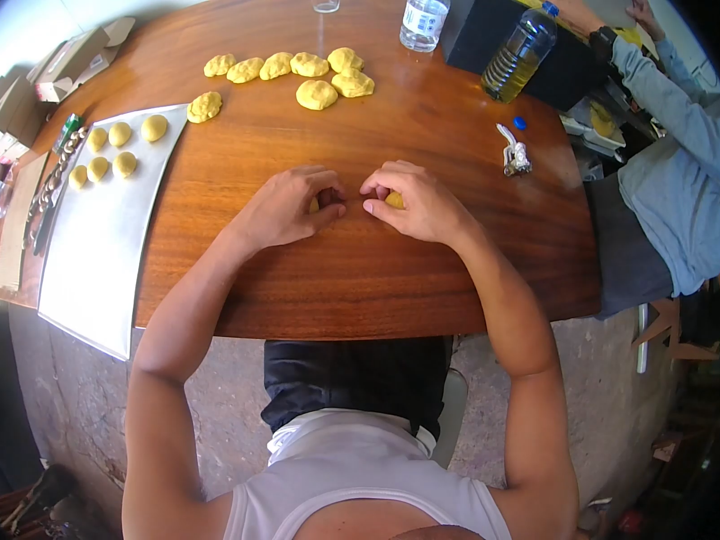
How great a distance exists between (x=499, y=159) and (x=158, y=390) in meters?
0.60

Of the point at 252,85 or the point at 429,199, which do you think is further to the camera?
the point at 252,85

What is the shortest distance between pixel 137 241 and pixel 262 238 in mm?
229

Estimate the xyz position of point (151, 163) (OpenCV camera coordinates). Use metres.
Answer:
(-0.335, -0.175, 0.332)

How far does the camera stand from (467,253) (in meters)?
0.31

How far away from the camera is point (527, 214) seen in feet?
1.27

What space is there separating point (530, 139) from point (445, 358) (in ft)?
1.60

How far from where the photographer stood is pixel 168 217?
1.091 ft

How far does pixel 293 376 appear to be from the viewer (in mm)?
531

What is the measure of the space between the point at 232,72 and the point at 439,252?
469mm

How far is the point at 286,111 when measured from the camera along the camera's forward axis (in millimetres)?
376

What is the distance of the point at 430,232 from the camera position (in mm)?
307

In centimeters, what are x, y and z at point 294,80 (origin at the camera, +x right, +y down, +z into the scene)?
(-10.6, -32.7, 38.7)

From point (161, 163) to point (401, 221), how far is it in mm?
379

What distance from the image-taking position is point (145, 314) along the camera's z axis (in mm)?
306

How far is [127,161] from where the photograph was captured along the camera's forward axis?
0.31 m

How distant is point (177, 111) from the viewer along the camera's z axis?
0.36 metres

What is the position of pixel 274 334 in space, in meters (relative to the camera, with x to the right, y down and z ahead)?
(-0.106, 0.082, 0.330)

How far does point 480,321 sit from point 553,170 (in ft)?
1.12

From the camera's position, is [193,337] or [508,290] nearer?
[193,337]

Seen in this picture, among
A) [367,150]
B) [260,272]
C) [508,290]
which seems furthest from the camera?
[367,150]

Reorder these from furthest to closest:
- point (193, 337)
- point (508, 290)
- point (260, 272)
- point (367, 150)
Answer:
point (367, 150) → point (260, 272) → point (508, 290) → point (193, 337)

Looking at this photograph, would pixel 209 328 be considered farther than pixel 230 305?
No
